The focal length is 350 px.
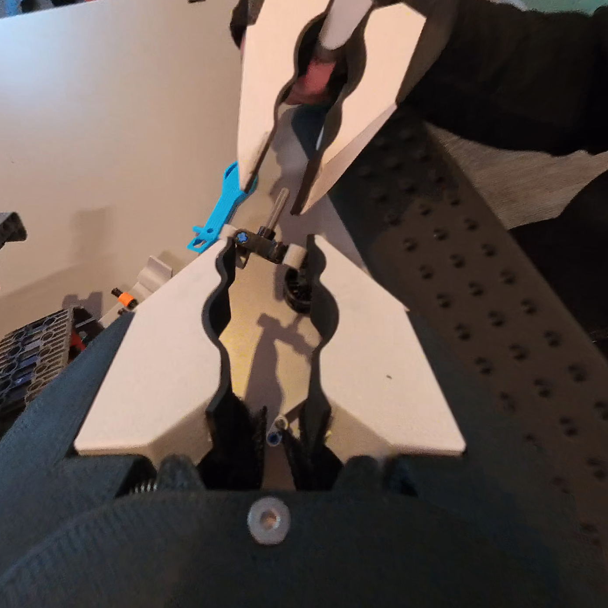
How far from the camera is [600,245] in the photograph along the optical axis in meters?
0.279

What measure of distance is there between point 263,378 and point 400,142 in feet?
0.676

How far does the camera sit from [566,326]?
231 mm

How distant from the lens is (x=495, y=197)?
1.244 meters

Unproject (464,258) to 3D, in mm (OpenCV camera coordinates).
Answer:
(103, -33, 242)

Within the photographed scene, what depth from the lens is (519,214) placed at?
48.30 inches

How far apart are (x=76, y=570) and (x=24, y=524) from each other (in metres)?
0.014

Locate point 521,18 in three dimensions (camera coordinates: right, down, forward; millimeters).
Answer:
(172, -232, 282)

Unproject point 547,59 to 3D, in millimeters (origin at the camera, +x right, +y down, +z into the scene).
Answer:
(196, -202, 291)

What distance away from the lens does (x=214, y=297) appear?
97 millimetres

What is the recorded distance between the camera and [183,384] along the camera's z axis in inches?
2.87

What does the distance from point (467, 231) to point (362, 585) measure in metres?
0.243

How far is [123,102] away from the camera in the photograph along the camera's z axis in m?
0.286

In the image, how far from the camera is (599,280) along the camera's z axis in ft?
0.902

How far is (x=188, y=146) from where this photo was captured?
0.906 feet
